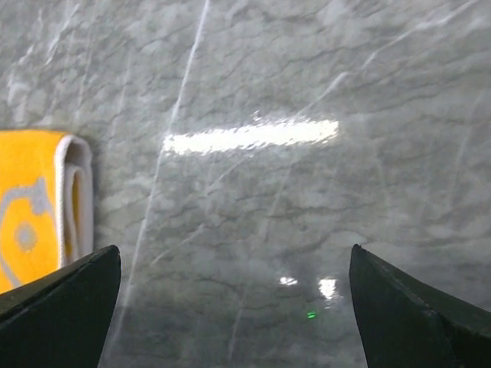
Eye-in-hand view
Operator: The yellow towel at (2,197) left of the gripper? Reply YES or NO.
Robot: YES.
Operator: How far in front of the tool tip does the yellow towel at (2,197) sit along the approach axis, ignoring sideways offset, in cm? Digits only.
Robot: 9.7
